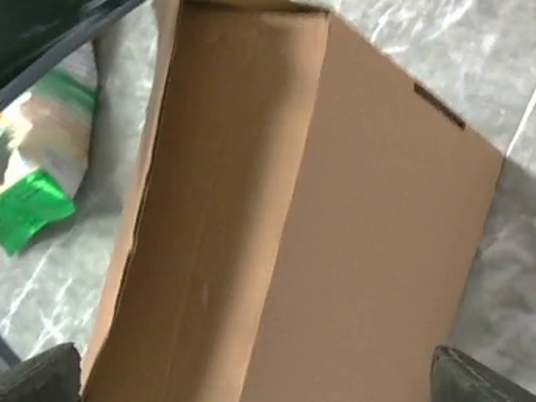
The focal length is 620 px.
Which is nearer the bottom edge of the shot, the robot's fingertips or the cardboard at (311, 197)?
the robot's fingertips
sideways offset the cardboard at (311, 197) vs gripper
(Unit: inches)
right: 0.6in
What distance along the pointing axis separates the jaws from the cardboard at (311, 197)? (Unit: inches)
around 2.3in
